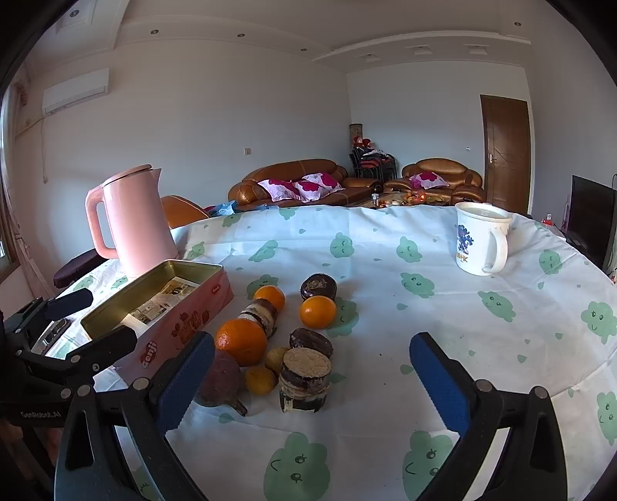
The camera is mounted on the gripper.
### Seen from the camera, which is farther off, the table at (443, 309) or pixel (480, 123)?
pixel (480, 123)

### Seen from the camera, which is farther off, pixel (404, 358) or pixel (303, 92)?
pixel (303, 92)

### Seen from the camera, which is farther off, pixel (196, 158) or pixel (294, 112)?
pixel (294, 112)

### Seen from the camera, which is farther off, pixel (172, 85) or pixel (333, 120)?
pixel (333, 120)

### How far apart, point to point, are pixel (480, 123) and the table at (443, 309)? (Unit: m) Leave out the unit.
4.23

